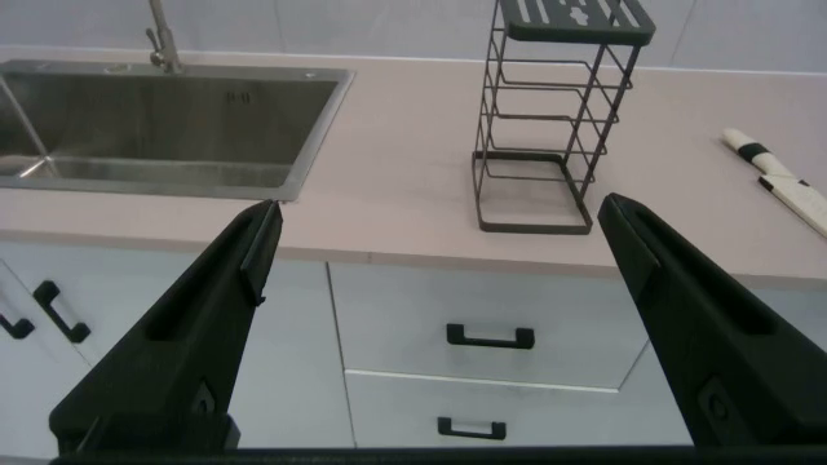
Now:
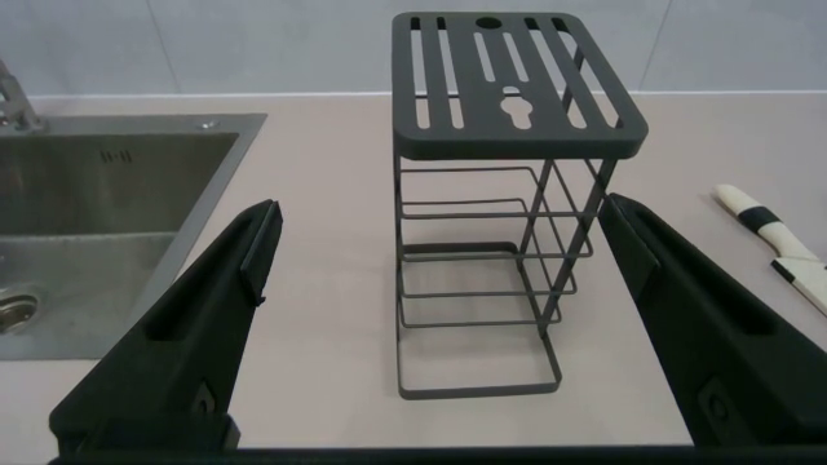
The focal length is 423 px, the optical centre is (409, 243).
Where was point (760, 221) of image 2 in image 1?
[753, 152]
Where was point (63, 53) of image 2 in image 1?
[200, 16]
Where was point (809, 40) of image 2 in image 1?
[819, 29]
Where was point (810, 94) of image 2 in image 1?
[819, 77]
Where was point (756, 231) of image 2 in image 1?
[750, 160]
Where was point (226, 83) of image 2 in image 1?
[322, 46]
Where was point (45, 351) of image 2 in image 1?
[233, 196]
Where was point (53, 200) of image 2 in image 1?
[184, 131]
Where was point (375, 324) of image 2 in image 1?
[458, 195]
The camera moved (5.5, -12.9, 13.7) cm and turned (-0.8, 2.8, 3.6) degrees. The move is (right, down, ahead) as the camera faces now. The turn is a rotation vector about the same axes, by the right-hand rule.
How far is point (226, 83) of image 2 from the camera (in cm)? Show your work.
Match in image 1: (322, 46)
Lens distortion: small
Without the rotation = (322, 46) rotated by (0.8, -2.8, -3.6) degrees = (287, 43)
Shift in x = 287 - 226 = 61 px
Pixels from centre = 287 - 409 = -122 px
Depth = (focal length · move right - pixels from centre · move ahead) / shift = (423 · 5.5 - (-122) · 13.7) / 61 = (2326.5 - (-1671.4)) / 61 = 3997.9 / 61 = 65.5 cm
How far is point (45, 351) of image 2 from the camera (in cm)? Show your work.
Match in image 1: (233, 196)
Lens distortion: small
Without the rotation = (233, 196) rotated by (0.8, -2.8, -3.6) degrees = (205, 201)
Shift in x = 205 - 45 = 160 px
Pixels from centre = 205 - 409 = -204 px
Depth = (focal length · move right - pixels from centre · move ahead) / shift = (423 · 5.5 - (-204) · 13.7) / 160 = (2326.5 - (-2794.8)) / 160 = 5121.3 / 160 = 32.0 cm
